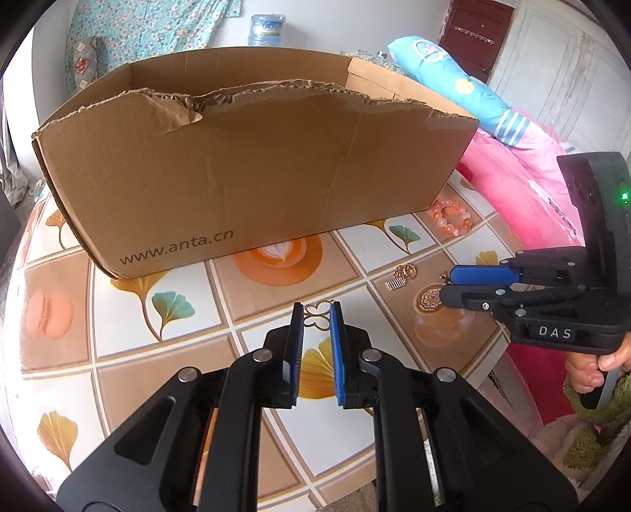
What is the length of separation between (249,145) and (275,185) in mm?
32

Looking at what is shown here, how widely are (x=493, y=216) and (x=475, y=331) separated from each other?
17.8 centimetres

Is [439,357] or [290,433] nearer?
[290,433]

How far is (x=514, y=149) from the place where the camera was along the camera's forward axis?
0.473 meters

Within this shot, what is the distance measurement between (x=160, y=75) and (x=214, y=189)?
0.737ft

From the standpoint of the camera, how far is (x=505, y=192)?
287 mm

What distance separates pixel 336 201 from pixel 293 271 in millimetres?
56

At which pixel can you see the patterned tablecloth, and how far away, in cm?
(130,347), 10.3 cm

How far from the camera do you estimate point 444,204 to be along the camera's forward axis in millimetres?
246

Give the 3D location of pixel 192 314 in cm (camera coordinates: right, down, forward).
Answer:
(-7.5, 3.8, 12.8)

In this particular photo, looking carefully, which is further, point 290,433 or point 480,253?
point 480,253

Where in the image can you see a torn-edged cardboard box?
(252,173)

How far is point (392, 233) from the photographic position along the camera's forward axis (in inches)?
8.14

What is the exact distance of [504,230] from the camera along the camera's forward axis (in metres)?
0.243

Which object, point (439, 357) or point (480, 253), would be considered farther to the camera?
point (480, 253)

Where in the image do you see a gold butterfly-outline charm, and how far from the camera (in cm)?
(318, 314), 14.6 cm

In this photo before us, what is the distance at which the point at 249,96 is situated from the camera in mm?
81

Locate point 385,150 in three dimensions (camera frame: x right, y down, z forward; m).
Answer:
(0.043, -0.064, 0.142)

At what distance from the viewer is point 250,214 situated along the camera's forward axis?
13.8 cm

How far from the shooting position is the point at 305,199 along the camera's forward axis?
0.491ft
